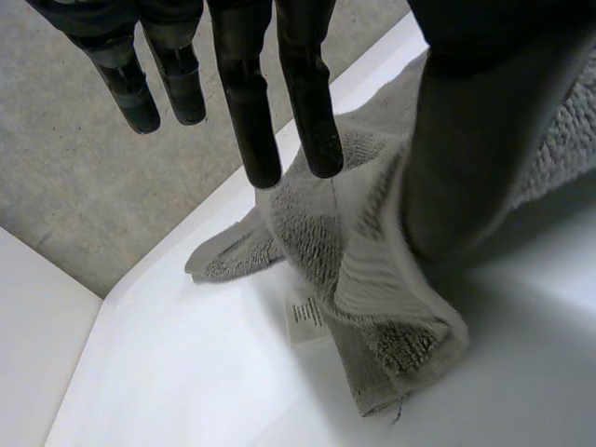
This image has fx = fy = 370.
From the surface at (275, 115), how far is the surface at (213, 149), in inches? Just the number.
=> 5.0
Between the surface at (164, 228) and the surface at (43, 225), how far is it, in inches? Just the number.
=> 7.6
From where this photo was taken, how far away is the surface at (66, 275), in inches? Just the number.
=> 24.4
Estimate the camera's range to the surface at (43, 225). (in inches) Just the number.
=> 23.9
The surface at (213, 149) is how far from the camera, in inches? Just the number.
=> 25.6
